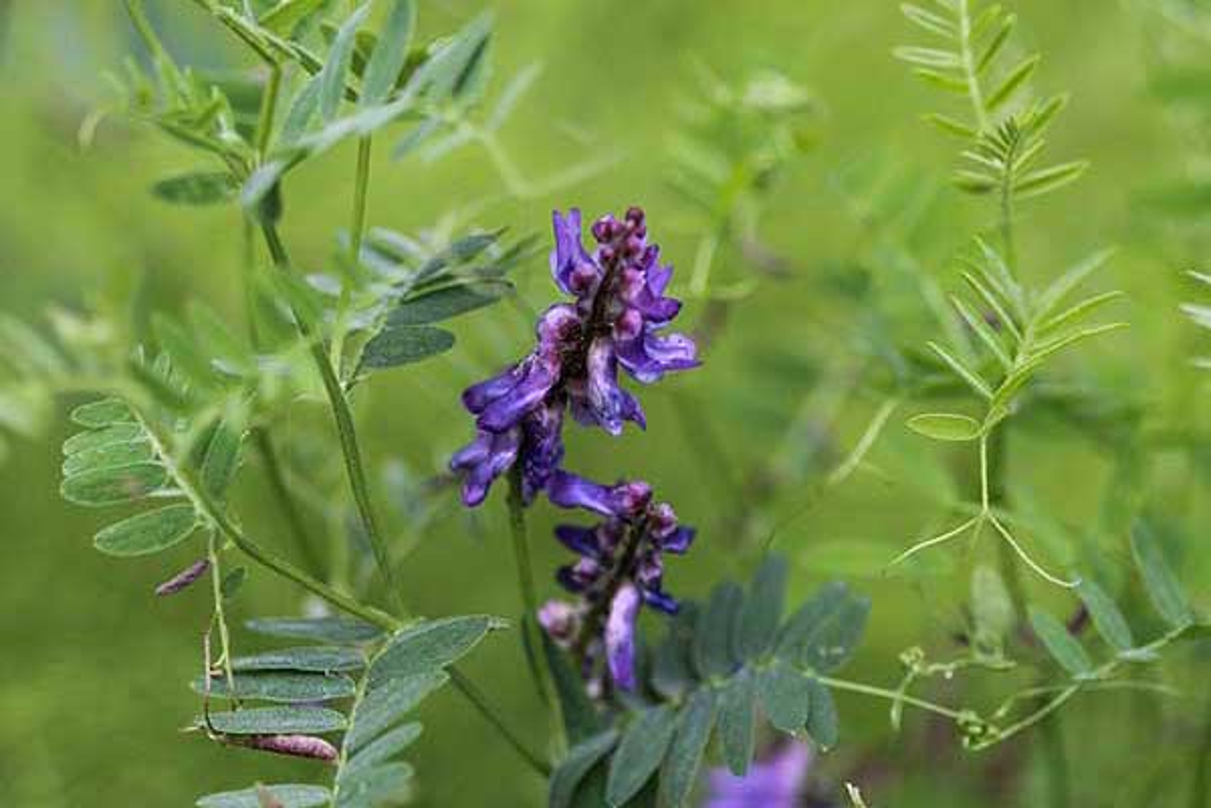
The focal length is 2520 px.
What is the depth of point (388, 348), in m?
0.306
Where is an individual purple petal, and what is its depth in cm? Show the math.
Pixel: (622, 637)
Opposite edges: (620, 687), (624, 584)
Apparent size = √((624 − 620)² + (687 − 584)²) = 103 px
Physical size ≈ 1.3 cm
Depth = focal length × physical size / apparent size = 2520 × 1.3 / 103 = 31.8 cm
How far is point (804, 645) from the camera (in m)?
0.334
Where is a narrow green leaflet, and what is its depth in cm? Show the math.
Pixel: (281, 687)
Opposite edges: (192, 685), (356, 687)
Apparent size = √((356 − 192)² + (687 − 685)²) = 164 px
Physical size ≈ 1.9 cm
Depth = focal length × physical size / apparent size = 2520 × 1.9 / 164 = 29.2 cm
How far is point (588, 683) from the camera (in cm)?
33.8
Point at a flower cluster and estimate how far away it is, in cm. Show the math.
Pixel: (578, 356)
Opposite edges: (473, 506), (652, 245)
Apparent size = √((652 − 473)² + (506 − 245)²) = 316 px
Physical size ≈ 3.8 cm
Depth = focal length × physical size / apparent size = 2520 × 3.8 / 316 = 30.3 cm
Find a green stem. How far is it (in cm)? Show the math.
Pixel: (366, 516)
Opposite edges: (265, 225), (543, 774)
Apparent size = √((543 − 265)² + (774 − 225)²) = 615 px
Physical size ≈ 7.2 cm
Depth = focal length × physical size / apparent size = 2520 × 7.2 / 615 = 29.5 cm
